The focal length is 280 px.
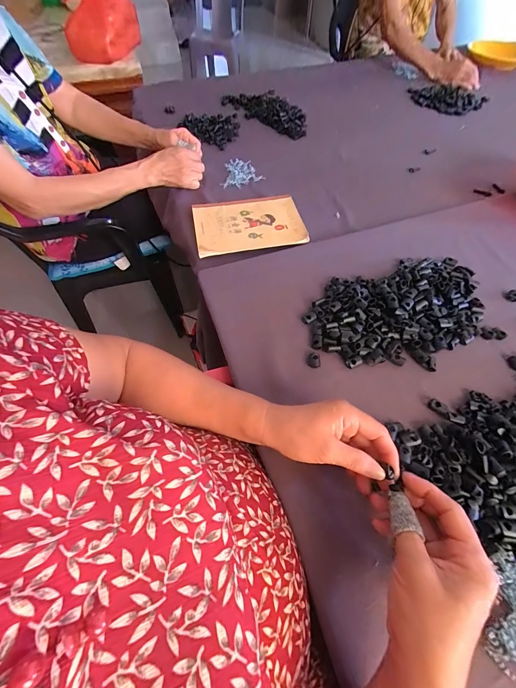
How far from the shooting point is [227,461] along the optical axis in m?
0.290

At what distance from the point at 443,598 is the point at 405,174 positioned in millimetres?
798

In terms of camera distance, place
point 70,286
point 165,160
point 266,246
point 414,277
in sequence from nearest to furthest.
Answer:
point 414,277 → point 266,246 → point 165,160 → point 70,286

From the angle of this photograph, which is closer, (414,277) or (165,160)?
(414,277)

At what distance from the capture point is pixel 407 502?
25.5cm

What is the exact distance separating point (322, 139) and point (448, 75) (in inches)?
28.23

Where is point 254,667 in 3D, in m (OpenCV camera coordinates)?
(-0.002, 0.178, 0.154)

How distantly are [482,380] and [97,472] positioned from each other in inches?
18.27

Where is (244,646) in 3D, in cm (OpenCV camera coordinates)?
(-0.8, 16.9, 15.7)

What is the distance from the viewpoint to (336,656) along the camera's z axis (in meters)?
0.256

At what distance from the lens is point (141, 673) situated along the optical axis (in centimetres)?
13.7

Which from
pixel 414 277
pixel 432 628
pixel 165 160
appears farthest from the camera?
pixel 165 160

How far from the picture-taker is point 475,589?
202mm

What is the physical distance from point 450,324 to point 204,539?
42.3cm

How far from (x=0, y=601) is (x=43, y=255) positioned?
0.781 metres

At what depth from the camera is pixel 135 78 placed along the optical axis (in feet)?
3.828

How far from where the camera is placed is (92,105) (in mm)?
635

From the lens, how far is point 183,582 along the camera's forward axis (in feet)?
0.534

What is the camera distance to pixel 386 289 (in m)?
0.434

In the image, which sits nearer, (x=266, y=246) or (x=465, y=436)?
(x=465, y=436)

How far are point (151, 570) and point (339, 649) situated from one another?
22.2 centimetres

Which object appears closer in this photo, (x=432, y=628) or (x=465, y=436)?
(x=432, y=628)

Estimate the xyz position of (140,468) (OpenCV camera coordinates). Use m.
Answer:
(-0.075, 0.079, 0.177)
